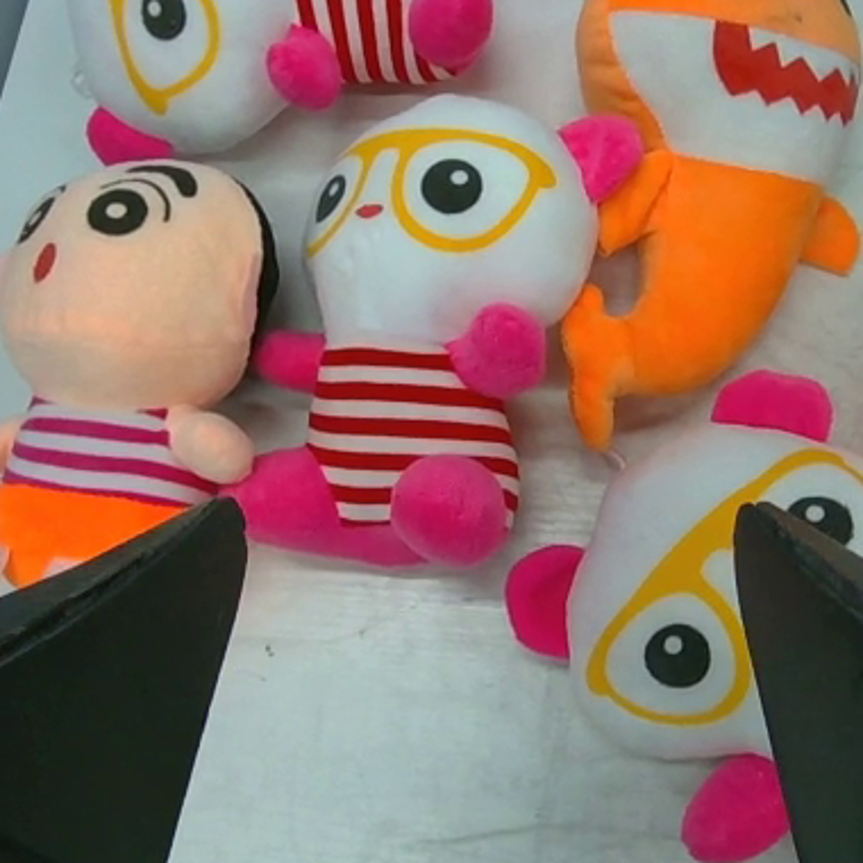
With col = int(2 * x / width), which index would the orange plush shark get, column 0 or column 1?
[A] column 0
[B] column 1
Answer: [B]
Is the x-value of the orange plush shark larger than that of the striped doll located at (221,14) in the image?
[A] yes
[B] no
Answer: [A]
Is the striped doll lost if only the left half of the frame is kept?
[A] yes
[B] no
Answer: [B]
